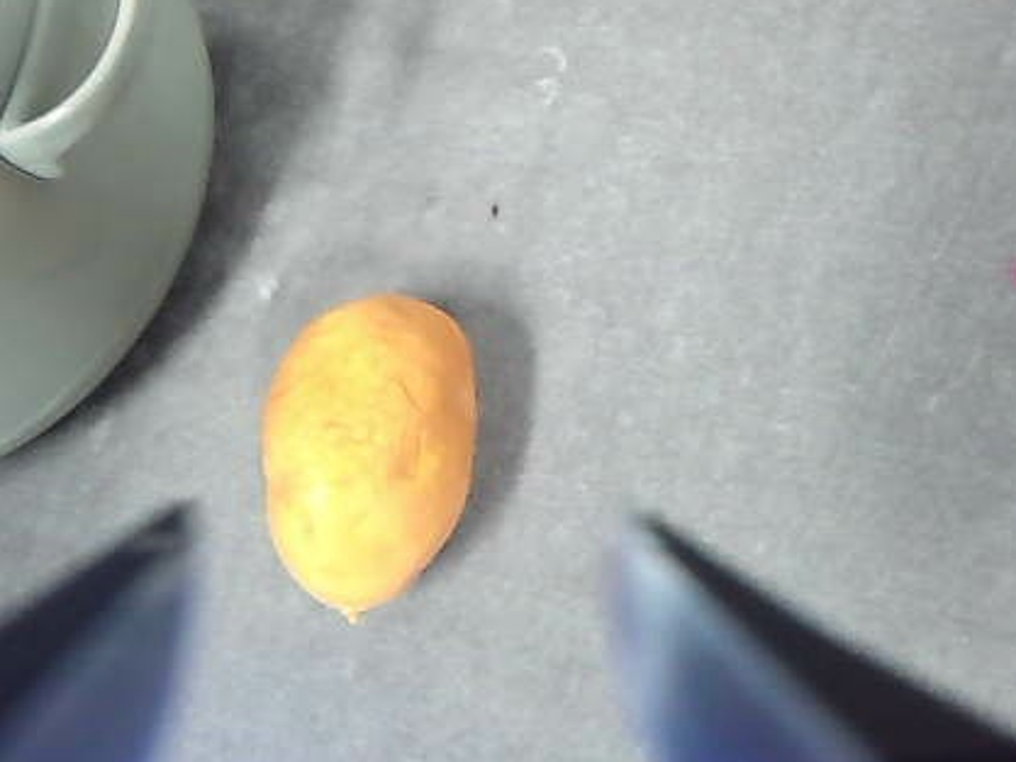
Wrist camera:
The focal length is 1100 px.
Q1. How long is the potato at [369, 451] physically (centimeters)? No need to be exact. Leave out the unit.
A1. 9

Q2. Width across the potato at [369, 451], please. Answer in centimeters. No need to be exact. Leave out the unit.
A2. 6

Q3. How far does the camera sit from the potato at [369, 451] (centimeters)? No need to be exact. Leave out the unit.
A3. 30

